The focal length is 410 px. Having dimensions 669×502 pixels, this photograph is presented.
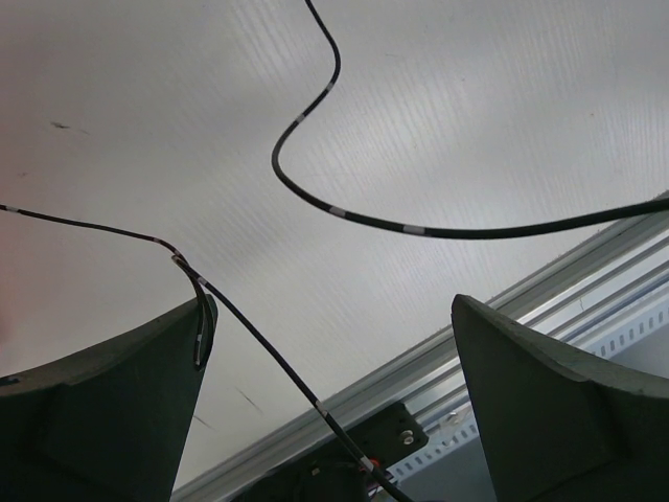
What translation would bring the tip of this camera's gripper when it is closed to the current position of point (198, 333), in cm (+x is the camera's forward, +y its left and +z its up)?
(-1.7, 4.3, -0.7)

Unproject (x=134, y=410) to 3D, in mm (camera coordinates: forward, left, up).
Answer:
(91, 45, -34)

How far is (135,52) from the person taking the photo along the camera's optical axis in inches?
7.64

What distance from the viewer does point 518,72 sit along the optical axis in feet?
0.81

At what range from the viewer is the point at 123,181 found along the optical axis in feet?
0.73

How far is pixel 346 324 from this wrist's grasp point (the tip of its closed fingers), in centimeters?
16.8

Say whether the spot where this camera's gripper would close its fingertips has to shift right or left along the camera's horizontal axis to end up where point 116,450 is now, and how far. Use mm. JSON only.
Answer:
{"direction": "left", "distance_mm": 44}

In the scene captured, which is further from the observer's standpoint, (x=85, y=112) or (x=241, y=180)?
(x=241, y=180)

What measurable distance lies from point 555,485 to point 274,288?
0.717 ft

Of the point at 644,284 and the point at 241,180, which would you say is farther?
the point at 644,284

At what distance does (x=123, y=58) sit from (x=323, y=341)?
22.1 centimetres

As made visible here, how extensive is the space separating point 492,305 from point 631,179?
144 mm

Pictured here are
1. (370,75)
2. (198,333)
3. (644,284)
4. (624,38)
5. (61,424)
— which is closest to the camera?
(61,424)

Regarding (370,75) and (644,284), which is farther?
(644,284)

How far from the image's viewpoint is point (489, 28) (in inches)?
9.06

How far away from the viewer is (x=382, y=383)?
1.166ft

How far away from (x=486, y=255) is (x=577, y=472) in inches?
10.03

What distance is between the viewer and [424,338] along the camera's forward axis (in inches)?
13.49

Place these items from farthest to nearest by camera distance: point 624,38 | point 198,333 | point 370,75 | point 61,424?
point 624,38, point 370,75, point 198,333, point 61,424

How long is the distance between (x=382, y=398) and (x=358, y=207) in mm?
182

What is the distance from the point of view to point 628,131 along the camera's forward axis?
29.1 cm

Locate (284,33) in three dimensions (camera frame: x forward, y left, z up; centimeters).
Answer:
(20.6, 2.6, 11.3)

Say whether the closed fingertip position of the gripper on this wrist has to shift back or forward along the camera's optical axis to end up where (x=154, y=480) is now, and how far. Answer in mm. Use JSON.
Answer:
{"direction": "back", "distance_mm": 49}

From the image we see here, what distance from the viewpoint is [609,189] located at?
31.3 centimetres

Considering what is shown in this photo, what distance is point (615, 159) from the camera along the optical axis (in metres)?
0.30

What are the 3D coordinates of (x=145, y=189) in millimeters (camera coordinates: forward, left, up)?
(227, 106, 38)

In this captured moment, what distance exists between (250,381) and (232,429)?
0.06 m
